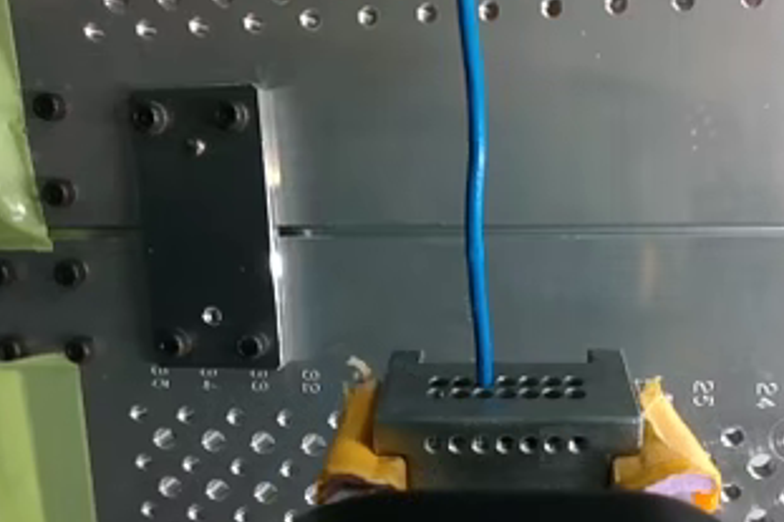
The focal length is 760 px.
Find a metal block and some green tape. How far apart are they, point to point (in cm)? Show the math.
Metal block: pixel (197, 137), depth ~ 26.2 cm
Green tape: pixel (26, 392), depth ~ 29.8 cm
Gap in the image plane ~ 12.2 cm
Depth gap = 29.8 - 26.2 = 3.6 cm
Total distance = sqrt(gap in the image plane**2 + depth gap**2) = sqrt(12.2**2 + 3.6**2) = 12.7 cm
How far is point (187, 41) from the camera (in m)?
0.260
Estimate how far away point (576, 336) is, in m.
0.259
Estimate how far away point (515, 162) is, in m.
0.250
